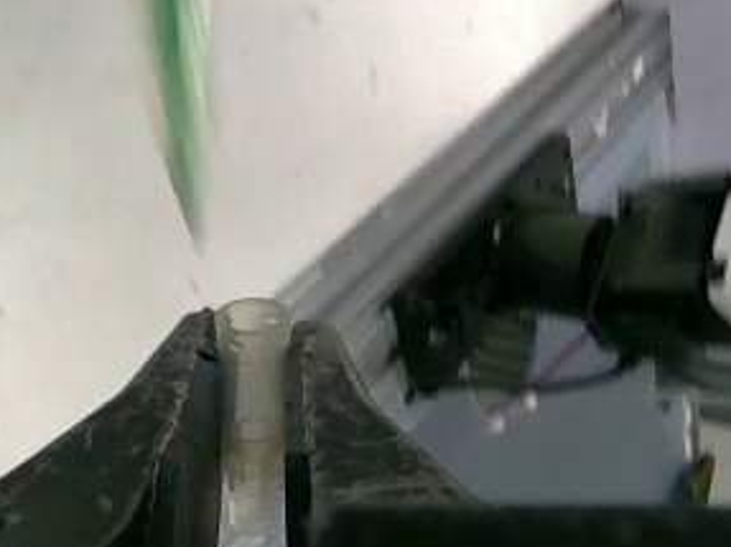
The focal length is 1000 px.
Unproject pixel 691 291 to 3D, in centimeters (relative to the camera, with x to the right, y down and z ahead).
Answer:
(14.8, 0.8, 46.7)

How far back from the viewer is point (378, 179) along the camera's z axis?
477mm

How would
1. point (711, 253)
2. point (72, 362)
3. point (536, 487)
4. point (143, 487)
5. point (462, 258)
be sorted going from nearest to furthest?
point (143, 487) < point (72, 362) < point (711, 253) < point (462, 258) < point (536, 487)

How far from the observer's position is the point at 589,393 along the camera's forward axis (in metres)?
0.754

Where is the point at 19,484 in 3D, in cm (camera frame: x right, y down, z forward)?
(-3.0, 1.8, 8.4)

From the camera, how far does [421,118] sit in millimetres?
503

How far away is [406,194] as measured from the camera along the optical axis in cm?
50.2

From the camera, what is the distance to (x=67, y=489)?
0.083 metres

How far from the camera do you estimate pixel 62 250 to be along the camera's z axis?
1.073ft

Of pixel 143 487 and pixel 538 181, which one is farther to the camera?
pixel 538 181

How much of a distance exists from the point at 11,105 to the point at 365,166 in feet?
0.650

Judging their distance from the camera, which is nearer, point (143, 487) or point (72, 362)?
point (143, 487)

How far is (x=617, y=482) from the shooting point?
0.831m

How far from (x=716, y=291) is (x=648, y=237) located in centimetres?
4.7

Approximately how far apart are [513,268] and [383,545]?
0.529m

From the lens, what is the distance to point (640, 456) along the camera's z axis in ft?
2.867

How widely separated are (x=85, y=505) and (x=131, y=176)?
281 millimetres

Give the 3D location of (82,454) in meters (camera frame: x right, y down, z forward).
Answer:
(-0.026, 0.017, 0.091)

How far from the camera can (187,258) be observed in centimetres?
37.7

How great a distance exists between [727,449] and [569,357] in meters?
0.536

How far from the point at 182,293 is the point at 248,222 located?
44 millimetres

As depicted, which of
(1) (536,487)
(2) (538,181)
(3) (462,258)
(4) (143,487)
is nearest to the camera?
(4) (143,487)
